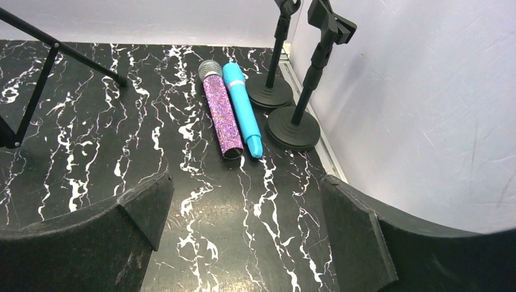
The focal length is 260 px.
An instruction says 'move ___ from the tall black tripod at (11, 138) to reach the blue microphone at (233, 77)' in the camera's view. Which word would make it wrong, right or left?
left
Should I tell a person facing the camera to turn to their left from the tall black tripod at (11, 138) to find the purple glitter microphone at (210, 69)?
yes
